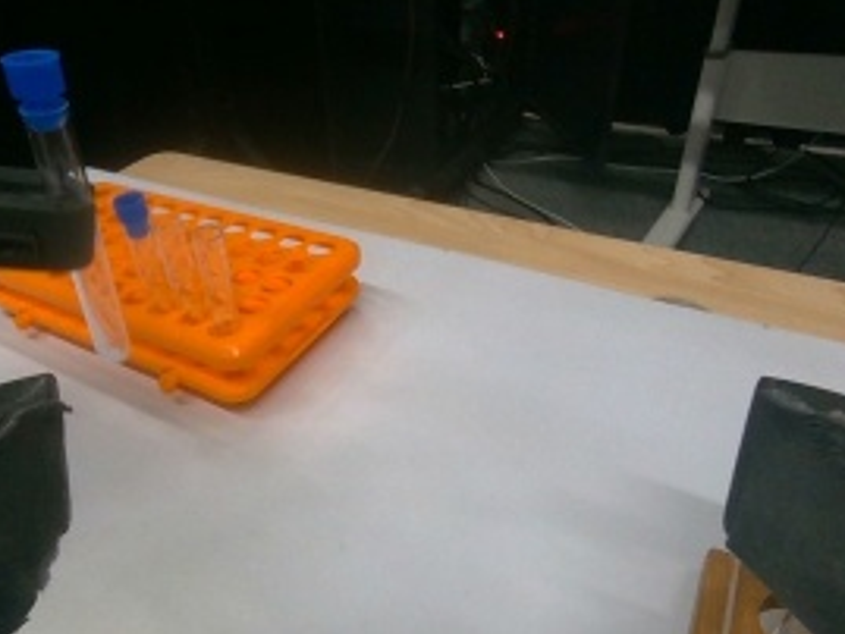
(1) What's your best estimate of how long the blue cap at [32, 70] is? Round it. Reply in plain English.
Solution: The span of the blue cap at [32, 70] along its longest direction is 2 centimeters.
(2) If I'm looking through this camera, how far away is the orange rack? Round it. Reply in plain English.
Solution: The orange rack lies at roughly 35 centimeters from the camera.
